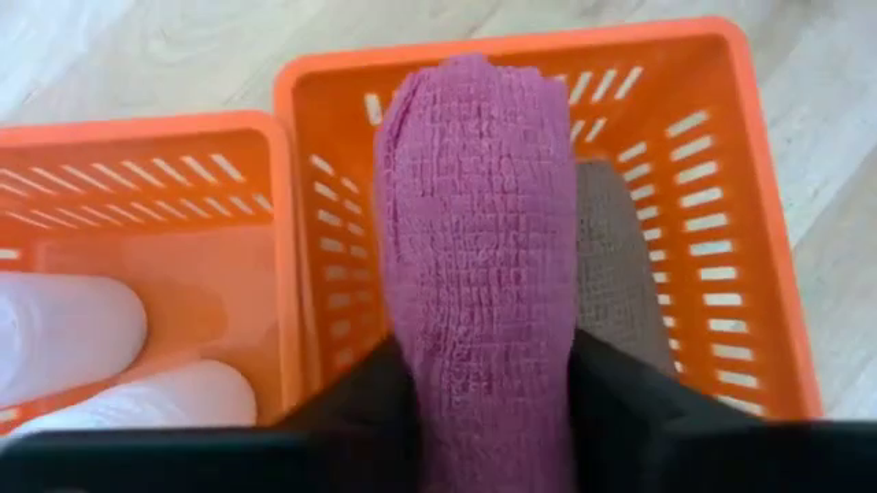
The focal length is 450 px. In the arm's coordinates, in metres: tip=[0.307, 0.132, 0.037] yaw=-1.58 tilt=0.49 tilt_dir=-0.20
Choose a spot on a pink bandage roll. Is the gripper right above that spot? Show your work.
Pink bandage roll: pixel (473, 234)
Going straight down, the gripper lands at: (483, 328)
Error right in the picture: about -0.008 m
Error up in the picture: about 0.018 m
Picture right, in the arm's axes = (cos(yaw), sin(yaw)) = (cos(-1.58), sin(-1.58)) = (-0.009, -1.000)
Picture up, in the arm's axes = (-sin(yaw), cos(yaw)) = (1.000, -0.009)
Move = error right * picture right + error up * picture up = -0.008 * (-0.009, -1.000) + 0.018 * (1.000, -0.009) = (0.018, 0.008) m
Target = tip + move = (0.307, 0.132) + (0.018, 0.008) = (0.325, 0.140) m
Length of the move = sqrt(0.018^2 + 0.008^2) = 0.01970 m
Lined up (within 0.02 m)? 0.01970 < 0.02, so yes
